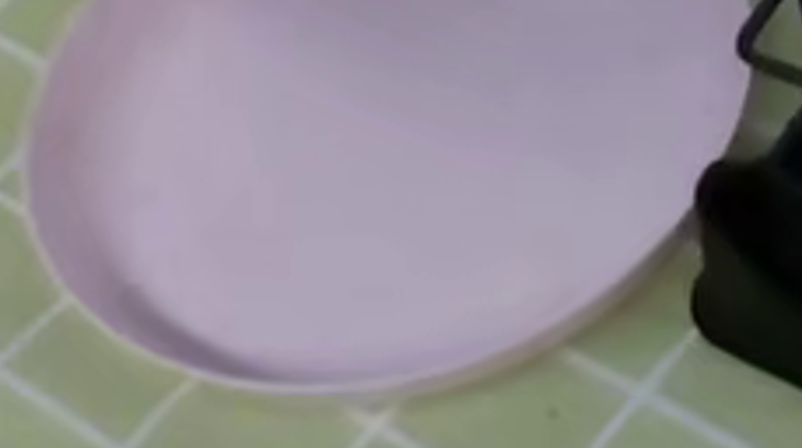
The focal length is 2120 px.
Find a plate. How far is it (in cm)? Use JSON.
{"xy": [393, 110], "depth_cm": 58.3}
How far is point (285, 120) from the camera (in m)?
0.589
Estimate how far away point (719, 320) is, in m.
0.516
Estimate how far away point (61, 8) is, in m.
0.632
